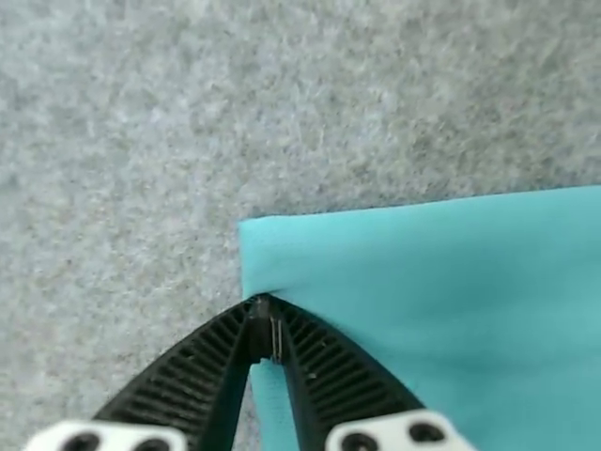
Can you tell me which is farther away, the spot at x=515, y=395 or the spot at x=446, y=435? spot at x=515, y=395
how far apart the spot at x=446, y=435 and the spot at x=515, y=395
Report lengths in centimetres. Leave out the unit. 6.3
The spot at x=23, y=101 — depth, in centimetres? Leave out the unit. 11.0
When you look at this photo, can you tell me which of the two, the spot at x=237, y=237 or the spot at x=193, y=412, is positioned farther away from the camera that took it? spot at x=237, y=237
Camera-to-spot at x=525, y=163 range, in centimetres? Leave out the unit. 11.3
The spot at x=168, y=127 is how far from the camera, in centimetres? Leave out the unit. 11.1
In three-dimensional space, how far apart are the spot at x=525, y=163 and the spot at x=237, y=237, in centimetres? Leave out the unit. 7.9
